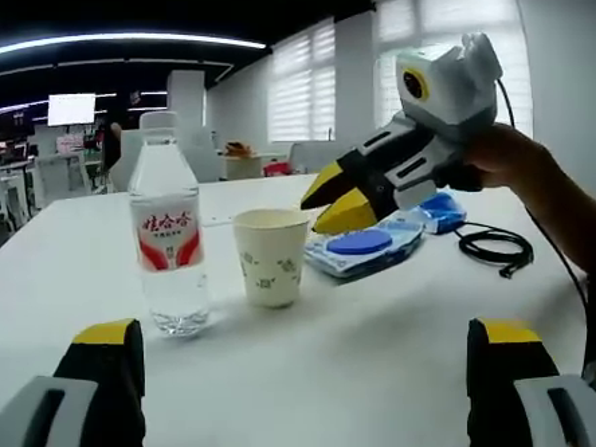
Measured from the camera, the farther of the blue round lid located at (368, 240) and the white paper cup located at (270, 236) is the blue round lid.
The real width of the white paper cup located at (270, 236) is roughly 56 mm.
